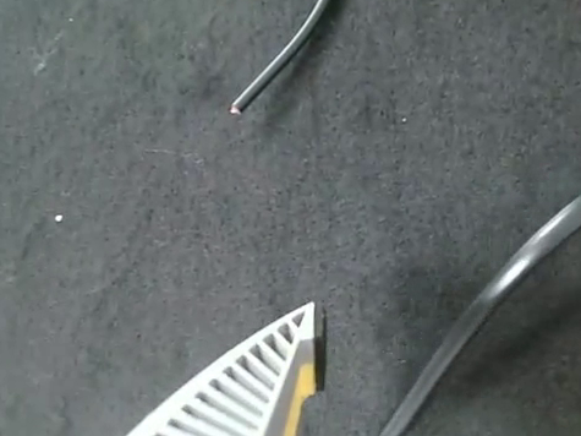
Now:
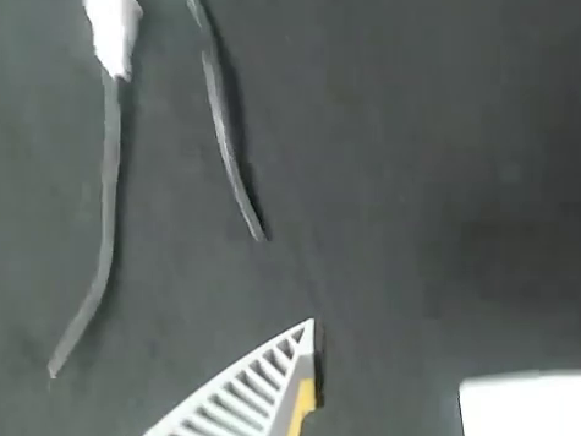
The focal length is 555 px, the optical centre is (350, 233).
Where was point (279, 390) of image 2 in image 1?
on the gripper
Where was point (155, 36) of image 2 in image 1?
out of view
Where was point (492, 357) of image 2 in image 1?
out of view
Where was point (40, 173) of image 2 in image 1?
out of view
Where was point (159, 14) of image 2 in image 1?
out of view
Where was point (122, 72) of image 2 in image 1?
out of view
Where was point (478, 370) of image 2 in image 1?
out of view
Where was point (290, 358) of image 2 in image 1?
on the gripper
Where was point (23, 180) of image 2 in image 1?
out of view
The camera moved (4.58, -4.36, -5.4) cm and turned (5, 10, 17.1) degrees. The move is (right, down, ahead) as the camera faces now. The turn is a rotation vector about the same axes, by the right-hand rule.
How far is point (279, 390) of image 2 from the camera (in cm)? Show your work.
Match in image 1: it moves with the camera, so can't triangulate
Depth by eye ≈ 10.1 cm
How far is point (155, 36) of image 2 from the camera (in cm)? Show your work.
Match in image 1: out of view, so can't triangulate
Depth by eye ≈ 22.1 cm
